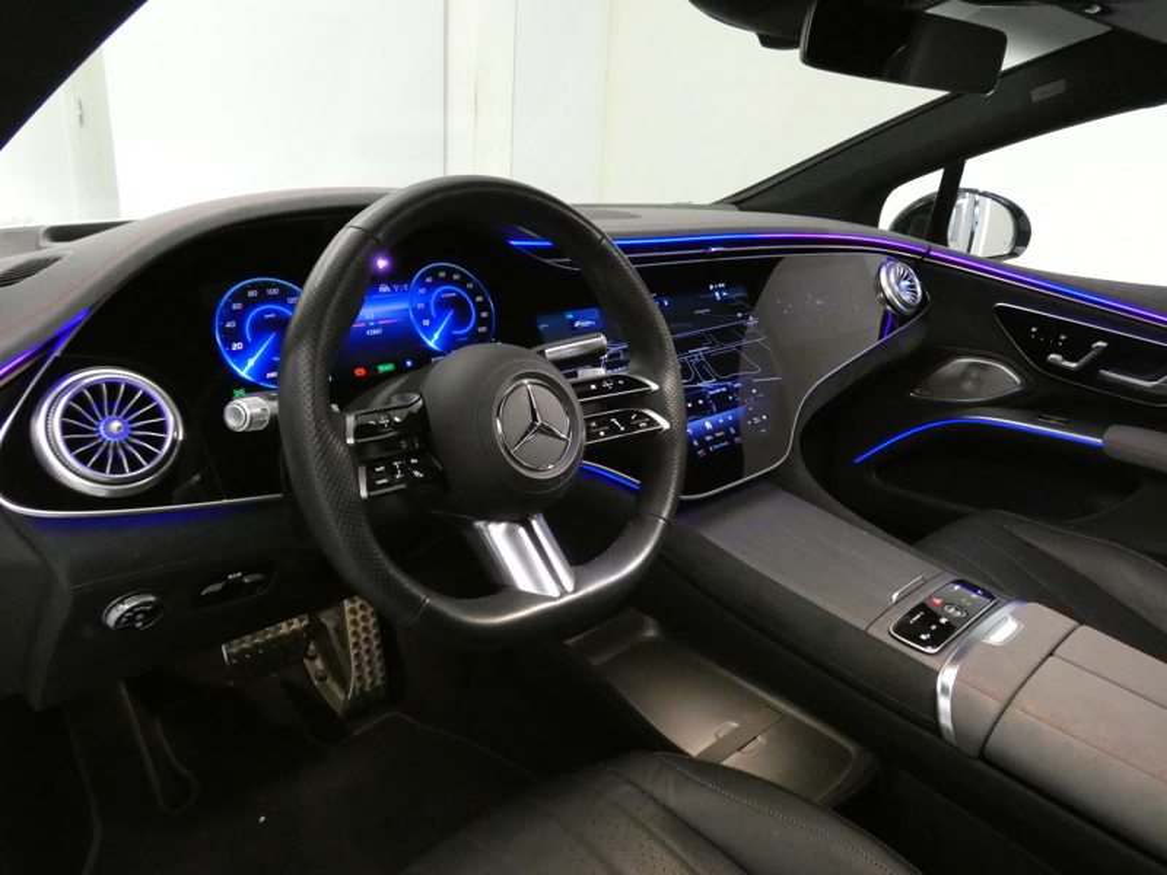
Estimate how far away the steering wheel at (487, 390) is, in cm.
66.5
